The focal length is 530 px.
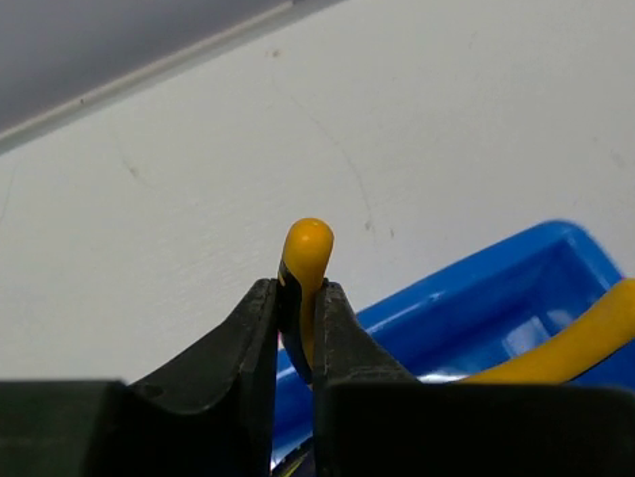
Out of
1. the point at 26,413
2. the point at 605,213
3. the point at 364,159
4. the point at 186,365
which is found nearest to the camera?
the point at 26,413

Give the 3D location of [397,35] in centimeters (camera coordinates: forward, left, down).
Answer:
(37.8, -5.7, -14.5)

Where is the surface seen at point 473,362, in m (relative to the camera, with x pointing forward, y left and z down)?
(0.275, -0.081, 0.064)

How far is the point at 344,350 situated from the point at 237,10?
383 mm

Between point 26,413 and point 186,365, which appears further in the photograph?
point 186,365

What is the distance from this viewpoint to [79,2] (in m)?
0.357

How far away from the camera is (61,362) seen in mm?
310

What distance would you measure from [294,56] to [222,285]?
0.178 meters

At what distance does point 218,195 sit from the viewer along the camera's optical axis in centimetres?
34.3

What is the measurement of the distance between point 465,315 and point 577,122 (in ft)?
0.545

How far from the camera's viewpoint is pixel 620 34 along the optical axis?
350mm

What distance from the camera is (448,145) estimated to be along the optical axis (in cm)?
33.4

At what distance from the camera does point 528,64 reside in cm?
35.1

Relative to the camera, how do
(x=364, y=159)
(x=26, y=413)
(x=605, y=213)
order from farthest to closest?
(x=364, y=159)
(x=605, y=213)
(x=26, y=413)

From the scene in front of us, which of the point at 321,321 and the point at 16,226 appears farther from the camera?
the point at 16,226

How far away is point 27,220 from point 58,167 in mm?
43

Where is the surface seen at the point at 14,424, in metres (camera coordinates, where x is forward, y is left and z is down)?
(0.033, 0.019, 0.012)

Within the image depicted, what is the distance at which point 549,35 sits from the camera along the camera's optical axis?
14.12 inches

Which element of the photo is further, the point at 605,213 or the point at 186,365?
the point at 605,213

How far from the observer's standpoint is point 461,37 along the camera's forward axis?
14.53 inches

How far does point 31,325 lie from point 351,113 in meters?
0.242

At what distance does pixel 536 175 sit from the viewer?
0.317m

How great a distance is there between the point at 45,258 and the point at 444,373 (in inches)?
10.12
